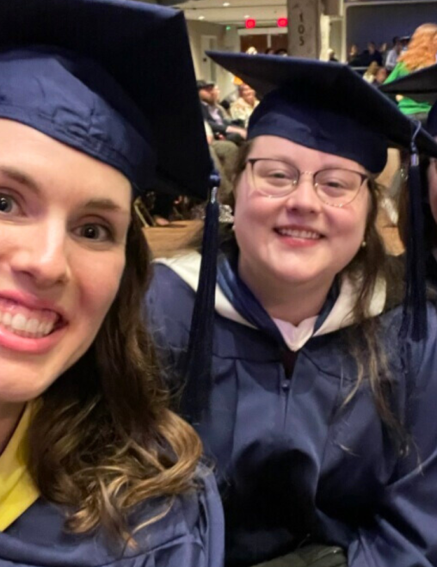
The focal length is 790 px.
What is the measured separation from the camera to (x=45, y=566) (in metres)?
0.97

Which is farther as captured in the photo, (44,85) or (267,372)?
(267,372)

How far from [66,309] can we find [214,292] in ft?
1.36

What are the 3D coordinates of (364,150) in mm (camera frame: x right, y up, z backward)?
(271, 246, -1465)

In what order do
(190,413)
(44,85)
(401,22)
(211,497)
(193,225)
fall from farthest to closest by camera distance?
(401,22)
(193,225)
(190,413)
(211,497)
(44,85)

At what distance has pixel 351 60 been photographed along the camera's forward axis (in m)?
16.7

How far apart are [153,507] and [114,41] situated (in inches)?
24.2

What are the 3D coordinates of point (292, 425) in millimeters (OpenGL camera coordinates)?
(137, -261, -1459)

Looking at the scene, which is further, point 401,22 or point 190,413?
point 401,22

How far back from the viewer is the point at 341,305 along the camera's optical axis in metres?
1.51

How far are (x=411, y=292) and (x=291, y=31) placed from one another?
10615 millimetres

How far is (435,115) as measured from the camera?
67.3 inches

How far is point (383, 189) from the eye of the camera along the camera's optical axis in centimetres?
170

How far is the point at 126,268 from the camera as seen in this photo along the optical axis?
3.83 feet

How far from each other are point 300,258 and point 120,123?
1.65 feet

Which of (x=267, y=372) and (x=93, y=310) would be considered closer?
(x=93, y=310)

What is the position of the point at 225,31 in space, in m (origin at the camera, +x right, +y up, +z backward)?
(0.21, 7.24, -22.79)

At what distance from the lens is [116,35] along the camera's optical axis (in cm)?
100

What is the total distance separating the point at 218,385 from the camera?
1.50 metres

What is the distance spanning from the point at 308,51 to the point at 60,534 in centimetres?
1122

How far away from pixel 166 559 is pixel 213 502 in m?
0.12

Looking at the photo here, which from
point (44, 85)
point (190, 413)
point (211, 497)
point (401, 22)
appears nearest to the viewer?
point (44, 85)

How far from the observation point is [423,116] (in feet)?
6.83
